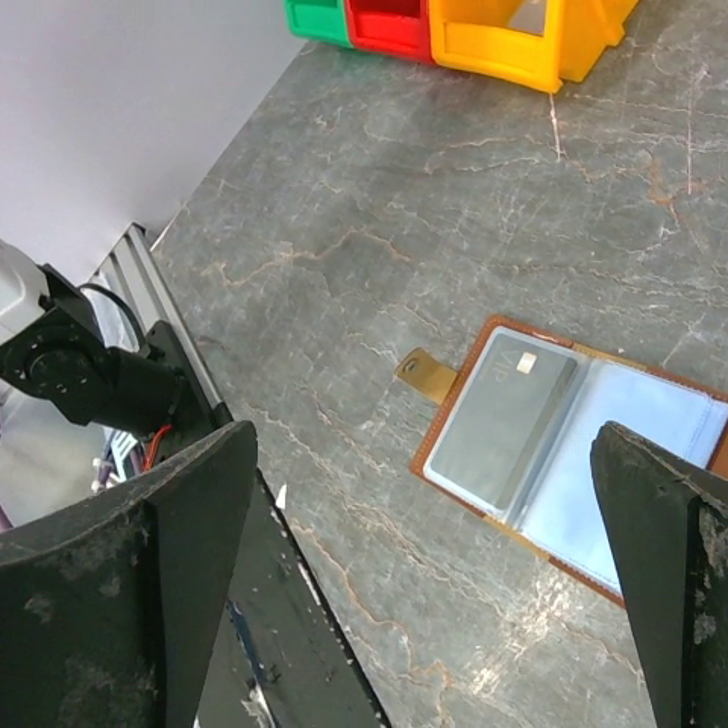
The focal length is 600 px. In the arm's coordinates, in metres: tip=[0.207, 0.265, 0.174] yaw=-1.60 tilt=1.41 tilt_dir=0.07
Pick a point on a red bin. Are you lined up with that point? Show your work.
Red bin: at (382, 26)
Going straight down, the gripper lands at: (615, 543)
Error right in the picture ≈ -0.102 m
Error up in the picture ≈ 0.403 m
Picture right, in the arm's axes = (cos(yaw), sin(yaw)) = (cos(-1.60), sin(-1.60)) = (-0.029, -1.000)
Picture up, in the arm's axes = (-sin(yaw), cos(yaw)) = (1.000, -0.029)
Move = error right · picture right + error up · picture up = -0.102 · (-0.029, -1.000) + 0.403 · (1.000, -0.029) = (0.406, 0.090) m
Target = tip + move = (0.207, 0.265) + (0.406, 0.090) = (0.613, 0.355) m
Length of the move = √(0.406² + 0.090²) = 0.416 m
Lined up (within 0.02 m)? 0.416 ≥ 0.02, so no
